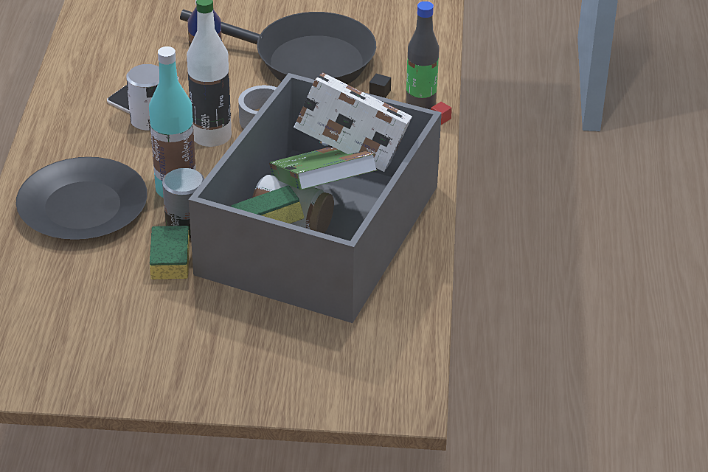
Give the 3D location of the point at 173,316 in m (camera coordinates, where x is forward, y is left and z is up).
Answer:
(2.867, 0.304, -0.136)

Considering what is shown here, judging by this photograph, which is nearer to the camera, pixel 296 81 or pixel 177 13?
pixel 296 81

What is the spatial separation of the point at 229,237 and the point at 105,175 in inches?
15.62

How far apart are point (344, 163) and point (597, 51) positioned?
1.699 m

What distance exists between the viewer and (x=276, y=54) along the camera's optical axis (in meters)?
3.452

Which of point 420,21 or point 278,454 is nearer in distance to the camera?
point 420,21

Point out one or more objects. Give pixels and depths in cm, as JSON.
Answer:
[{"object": "cube", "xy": [380, 85], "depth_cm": 332.9}, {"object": "bottle", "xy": [170, 122], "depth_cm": 298.7}]

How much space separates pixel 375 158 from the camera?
2.941 meters

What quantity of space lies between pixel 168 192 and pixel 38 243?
0.841ft

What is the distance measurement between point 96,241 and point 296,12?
814 millimetres

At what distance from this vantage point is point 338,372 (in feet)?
9.091

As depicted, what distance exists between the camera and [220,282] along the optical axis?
2.929 meters

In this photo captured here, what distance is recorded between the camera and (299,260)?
2819 mm

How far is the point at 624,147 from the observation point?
14.848ft

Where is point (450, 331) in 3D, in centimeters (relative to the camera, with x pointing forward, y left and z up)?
(284.9, -16.1, -16.0)

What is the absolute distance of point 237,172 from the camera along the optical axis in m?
2.982

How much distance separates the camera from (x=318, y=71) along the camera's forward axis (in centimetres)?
340.8

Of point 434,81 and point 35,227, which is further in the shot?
point 434,81
